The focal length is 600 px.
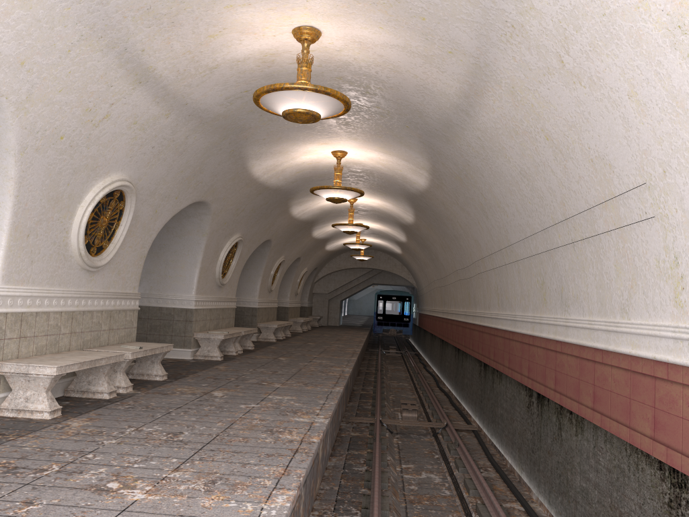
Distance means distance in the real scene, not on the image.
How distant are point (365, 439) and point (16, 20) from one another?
789cm

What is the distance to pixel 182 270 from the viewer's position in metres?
11.7

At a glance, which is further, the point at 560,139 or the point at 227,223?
the point at 227,223

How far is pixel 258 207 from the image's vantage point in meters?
13.0

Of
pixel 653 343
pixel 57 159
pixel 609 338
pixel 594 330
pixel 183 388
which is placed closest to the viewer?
pixel 653 343

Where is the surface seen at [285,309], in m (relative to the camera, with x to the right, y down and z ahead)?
(-2.32, 2.03, 23.55)

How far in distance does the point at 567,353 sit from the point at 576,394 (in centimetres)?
50

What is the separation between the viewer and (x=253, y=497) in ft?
12.3

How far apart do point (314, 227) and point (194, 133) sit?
11.3m

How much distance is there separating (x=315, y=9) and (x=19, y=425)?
4677mm

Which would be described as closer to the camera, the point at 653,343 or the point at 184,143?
the point at 653,343

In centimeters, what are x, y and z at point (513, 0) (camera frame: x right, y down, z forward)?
(120, -184, 425)

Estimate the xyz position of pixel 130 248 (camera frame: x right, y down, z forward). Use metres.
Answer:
(-3.01, -0.14, 8.38)

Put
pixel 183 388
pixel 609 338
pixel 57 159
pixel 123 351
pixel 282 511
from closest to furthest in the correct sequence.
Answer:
pixel 282 511, pixel 609 338, pixel 57 159, pixel 123 351, pixel 183 388

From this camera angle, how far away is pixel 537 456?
24.6 ft

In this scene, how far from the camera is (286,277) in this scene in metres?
23.5

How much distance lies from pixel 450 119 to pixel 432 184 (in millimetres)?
3566

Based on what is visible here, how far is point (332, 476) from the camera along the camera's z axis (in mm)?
7798

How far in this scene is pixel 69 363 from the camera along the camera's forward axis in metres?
5.88

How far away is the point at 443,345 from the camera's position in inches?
752

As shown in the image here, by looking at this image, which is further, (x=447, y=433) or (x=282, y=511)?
(x=447, y=433)

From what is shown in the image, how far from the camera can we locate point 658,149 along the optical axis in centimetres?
380

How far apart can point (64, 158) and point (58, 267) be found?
51.5 inches
